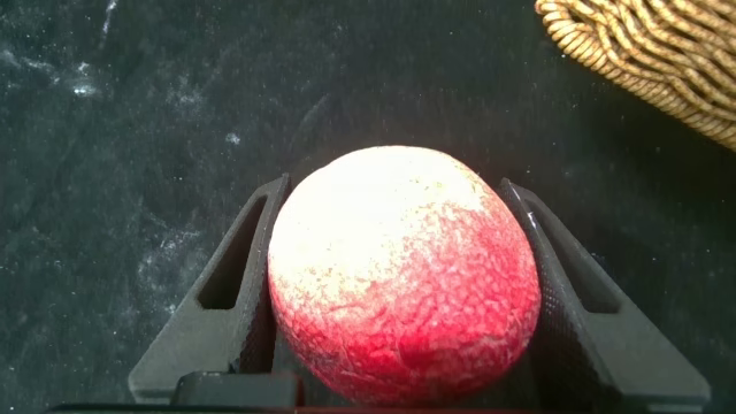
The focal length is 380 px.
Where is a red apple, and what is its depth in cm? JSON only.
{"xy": [405, 282], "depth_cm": 7.6}
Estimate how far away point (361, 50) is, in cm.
14.3
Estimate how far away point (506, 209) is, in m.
0.097
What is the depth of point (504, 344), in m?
0.078
